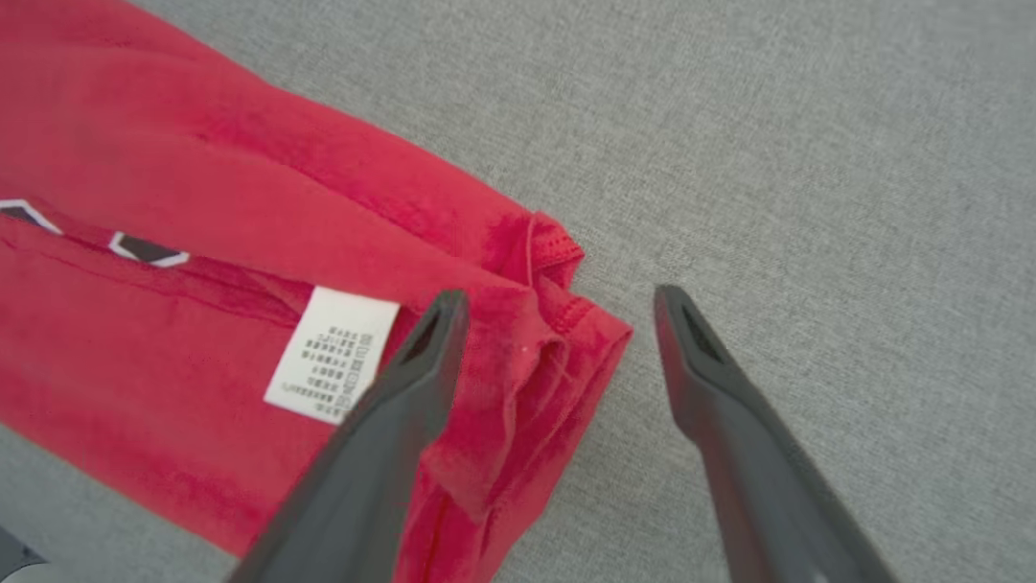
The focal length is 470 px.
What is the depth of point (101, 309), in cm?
14.8
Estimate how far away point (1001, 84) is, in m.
0.181
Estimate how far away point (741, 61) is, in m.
0.176
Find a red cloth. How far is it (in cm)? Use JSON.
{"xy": [109, 124], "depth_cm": 14.6}
